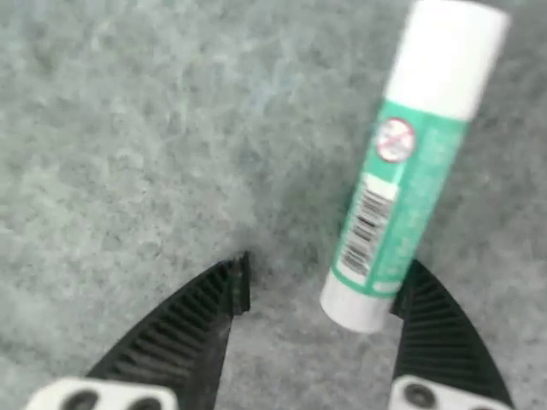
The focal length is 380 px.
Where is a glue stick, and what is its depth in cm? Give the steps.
Location: (414, 154)
Edge pixels: (366, 150), (446, 177)
Size in the image = √((446 - 366)² + (177 - 150)²) = 84 px
Actual size ≈ 2.0 cm
Depth = focal length · actual size / size in the image = 380 · 2.0 / 84 = 9.0 cm
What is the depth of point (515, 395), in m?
0.15
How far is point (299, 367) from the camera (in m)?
0.14
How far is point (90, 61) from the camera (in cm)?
9.9
